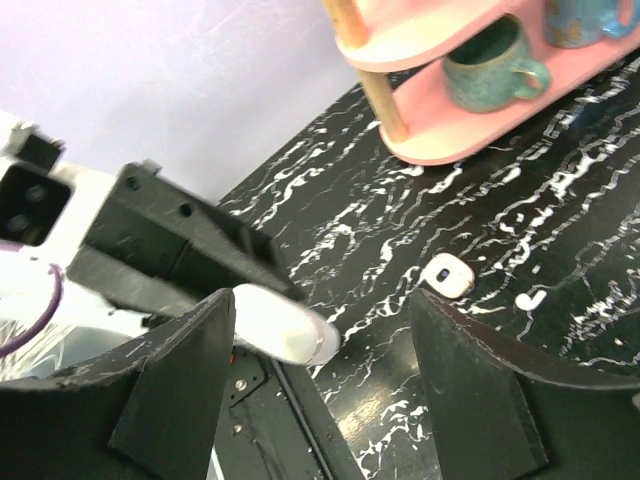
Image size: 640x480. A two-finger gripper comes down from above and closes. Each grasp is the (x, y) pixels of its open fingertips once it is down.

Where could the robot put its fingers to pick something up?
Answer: [[431, 297], [468, 258]]

